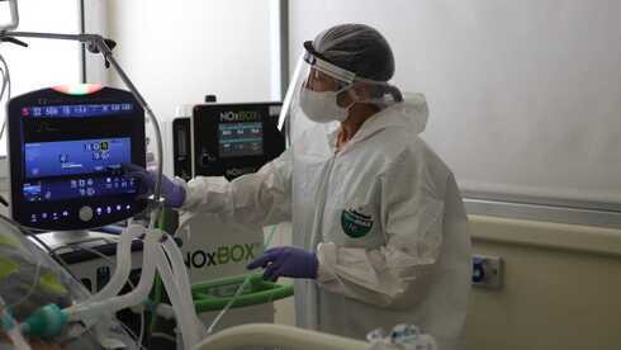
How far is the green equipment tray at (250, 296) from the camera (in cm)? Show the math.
Endpoints: (193, 300), (293, 285)
Physical span ≈ 27.3 cm
Span in pixels = √((293 - 193)² + (300 - 285)²) = 101 px
Focal length ≈ 790 px
Distance from the camera = focal length × physical span / span in pixels = 790 × 27.3 / 101 = 213.5 cm
